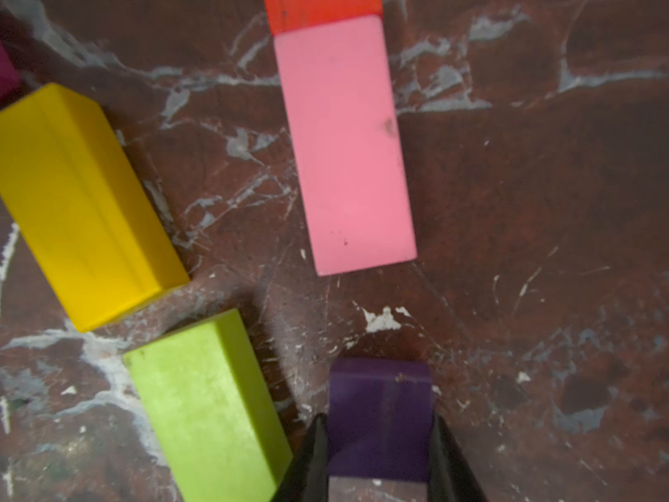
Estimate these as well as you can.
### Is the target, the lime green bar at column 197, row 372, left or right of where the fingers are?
left

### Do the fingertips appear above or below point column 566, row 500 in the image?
above

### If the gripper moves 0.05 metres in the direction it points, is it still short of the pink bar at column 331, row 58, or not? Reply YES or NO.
NO

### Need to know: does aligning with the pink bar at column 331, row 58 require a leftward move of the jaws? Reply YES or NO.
YES

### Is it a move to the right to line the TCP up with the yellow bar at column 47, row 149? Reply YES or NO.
NO

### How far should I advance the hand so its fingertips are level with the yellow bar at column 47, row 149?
0.02 metres

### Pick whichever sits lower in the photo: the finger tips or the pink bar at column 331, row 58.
the finger tips

